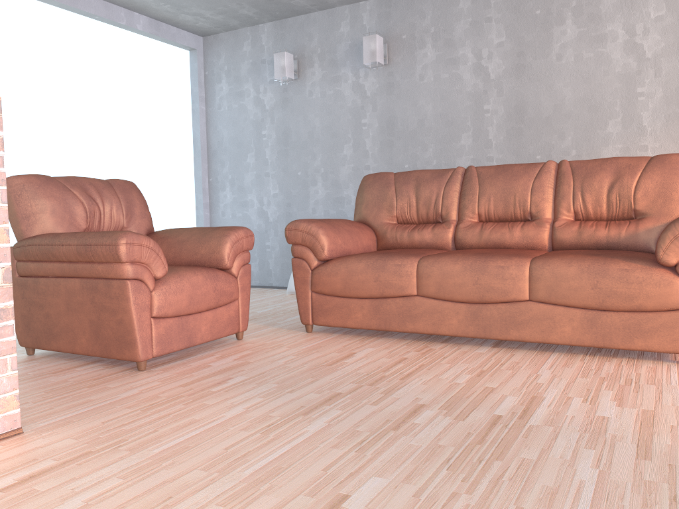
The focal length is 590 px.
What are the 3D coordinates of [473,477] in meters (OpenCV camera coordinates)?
(0.34, 0.56, 1.48)

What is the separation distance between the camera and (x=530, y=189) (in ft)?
11.2

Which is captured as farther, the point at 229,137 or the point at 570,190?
the point at 229,137

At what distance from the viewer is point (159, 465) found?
62.9 inches

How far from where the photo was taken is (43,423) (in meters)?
1.96

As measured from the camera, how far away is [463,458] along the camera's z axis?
1.59 m

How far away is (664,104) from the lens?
3943mm

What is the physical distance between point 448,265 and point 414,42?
255 centimetres

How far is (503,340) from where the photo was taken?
120 inches

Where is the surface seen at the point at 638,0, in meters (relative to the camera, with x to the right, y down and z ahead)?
(2.02, -1.71, 3.98)

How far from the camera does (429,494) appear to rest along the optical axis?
1.39 meters

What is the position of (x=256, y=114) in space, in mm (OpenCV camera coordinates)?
(-780, -1325, 5557)

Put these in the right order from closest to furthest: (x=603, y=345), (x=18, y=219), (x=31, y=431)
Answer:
(x=31, y=431) < (x=603, y=345) < (x=18, y=219)

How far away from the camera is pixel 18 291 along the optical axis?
9.42ft

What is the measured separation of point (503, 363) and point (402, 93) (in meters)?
2.89

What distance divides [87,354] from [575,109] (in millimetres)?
3556

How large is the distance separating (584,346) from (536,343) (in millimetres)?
223

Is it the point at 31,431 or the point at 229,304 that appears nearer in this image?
the point at 31,431

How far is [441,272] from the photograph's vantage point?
2935 millimetres

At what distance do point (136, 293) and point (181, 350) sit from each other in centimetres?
56

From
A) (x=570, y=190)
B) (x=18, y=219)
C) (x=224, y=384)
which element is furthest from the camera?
(x=570, y=190)

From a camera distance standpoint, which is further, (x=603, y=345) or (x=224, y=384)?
(x=603, y=345)

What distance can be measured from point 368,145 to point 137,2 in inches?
88.1
